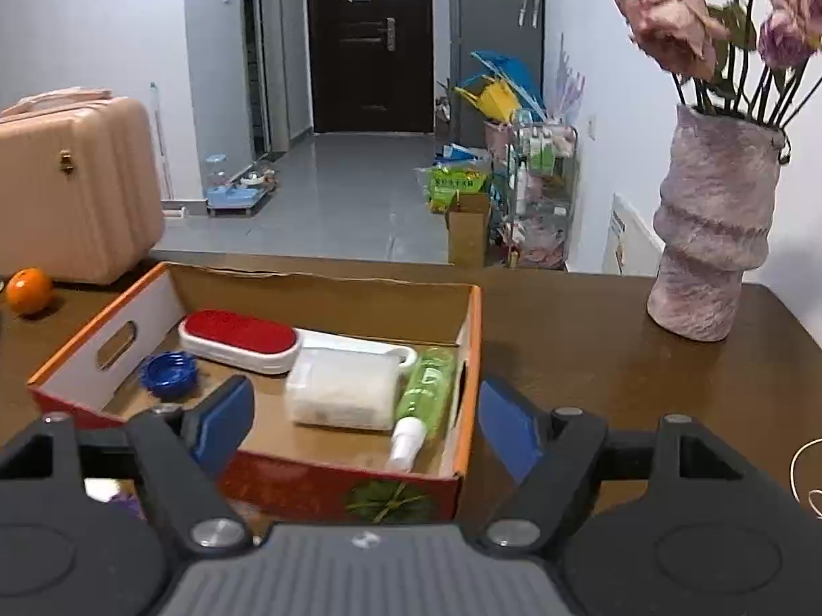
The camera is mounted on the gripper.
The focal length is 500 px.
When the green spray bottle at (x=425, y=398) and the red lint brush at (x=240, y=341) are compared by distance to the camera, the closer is the green spray bottle.
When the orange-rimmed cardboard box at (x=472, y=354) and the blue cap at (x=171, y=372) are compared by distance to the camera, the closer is the orange-rimmed cardboard box.
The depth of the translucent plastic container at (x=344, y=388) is 38 centimetres.
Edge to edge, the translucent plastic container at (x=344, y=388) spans 9 centimetres.
